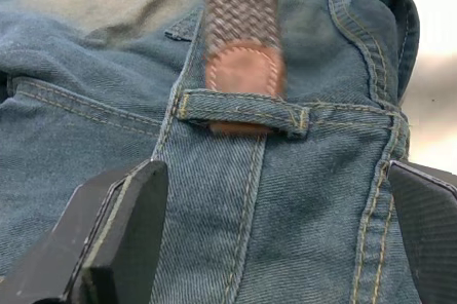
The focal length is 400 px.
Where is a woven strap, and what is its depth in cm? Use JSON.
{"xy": [244, 50], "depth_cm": 19.2}
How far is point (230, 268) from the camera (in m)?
0.157
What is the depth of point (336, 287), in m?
0.151
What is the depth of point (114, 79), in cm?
24.6
